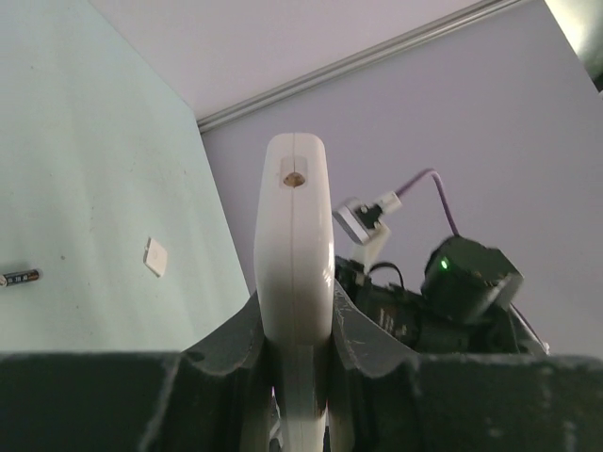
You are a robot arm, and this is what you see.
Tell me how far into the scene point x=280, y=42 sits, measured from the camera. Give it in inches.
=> 30.9
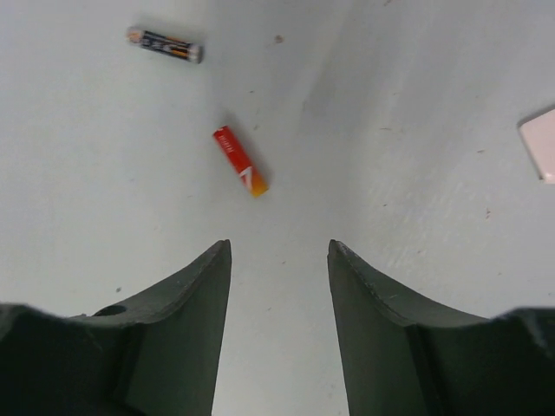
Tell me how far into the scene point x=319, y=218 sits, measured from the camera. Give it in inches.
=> 7.7
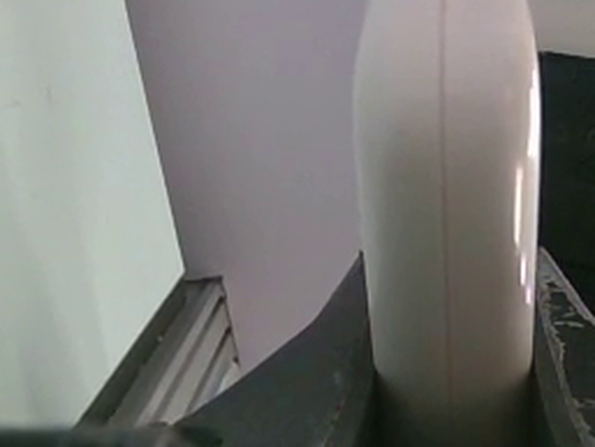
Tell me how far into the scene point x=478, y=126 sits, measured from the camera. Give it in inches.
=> 3.2
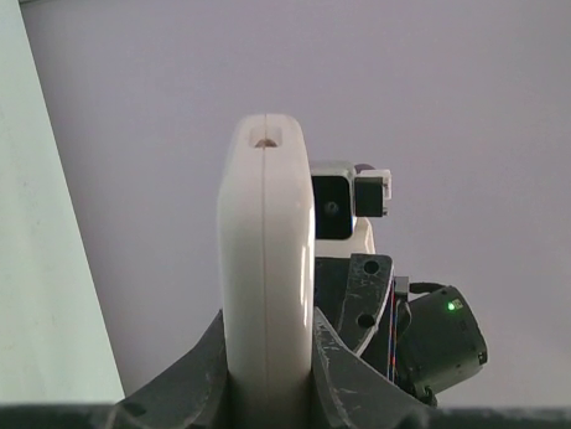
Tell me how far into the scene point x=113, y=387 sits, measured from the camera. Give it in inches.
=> 27.2
